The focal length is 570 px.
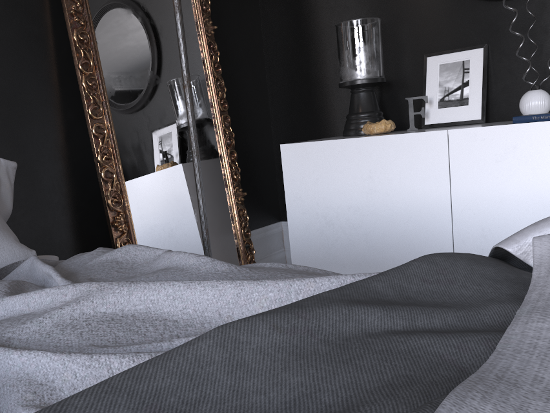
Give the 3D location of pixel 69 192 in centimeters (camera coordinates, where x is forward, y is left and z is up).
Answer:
(269, 98, 6)

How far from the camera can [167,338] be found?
0.86m

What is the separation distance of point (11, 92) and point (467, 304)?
89.5 inches

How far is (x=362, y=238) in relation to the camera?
294 cm

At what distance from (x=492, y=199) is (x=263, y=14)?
2087 millimetres

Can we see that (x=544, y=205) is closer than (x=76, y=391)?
No

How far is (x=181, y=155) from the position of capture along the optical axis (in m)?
3.09

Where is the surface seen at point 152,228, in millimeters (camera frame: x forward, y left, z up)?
(2887, 622, -112)

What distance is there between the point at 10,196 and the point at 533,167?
6.68 ft

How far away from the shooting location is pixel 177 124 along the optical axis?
122 inches

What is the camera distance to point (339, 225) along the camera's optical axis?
9.86 feet

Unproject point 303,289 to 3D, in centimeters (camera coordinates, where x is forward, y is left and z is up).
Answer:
(94, -5, -14)

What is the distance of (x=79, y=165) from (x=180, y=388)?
7.76 feet

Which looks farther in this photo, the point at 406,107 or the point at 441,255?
the point at 406,107

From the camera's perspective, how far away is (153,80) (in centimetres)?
299

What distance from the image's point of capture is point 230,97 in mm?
3626

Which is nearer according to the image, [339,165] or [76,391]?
[76,391]

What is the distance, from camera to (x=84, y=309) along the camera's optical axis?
2.96 ft

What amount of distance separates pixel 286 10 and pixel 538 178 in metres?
2.03

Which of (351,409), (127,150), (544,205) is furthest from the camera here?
(127,150)

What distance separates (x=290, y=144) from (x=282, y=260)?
1142mm

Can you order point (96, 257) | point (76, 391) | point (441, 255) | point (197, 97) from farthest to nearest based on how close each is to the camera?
point (197, 97) > point (96, 257) > point (441, 255) > point (76, 391)

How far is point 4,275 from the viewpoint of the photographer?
1589 millimetres
